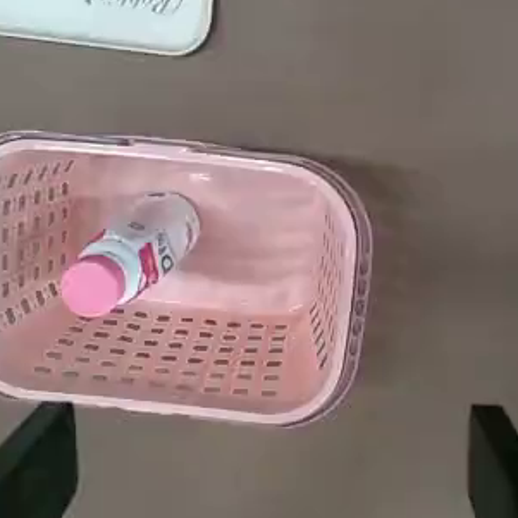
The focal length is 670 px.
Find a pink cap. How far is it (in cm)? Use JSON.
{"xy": [93, 283], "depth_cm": 43.2}
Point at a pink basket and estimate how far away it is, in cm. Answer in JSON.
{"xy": [246, 334], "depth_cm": 60.8}
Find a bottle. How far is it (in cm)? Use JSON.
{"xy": [147, 238], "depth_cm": 49.4}
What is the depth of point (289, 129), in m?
0.620
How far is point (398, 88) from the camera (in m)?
0.612
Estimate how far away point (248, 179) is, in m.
0.625
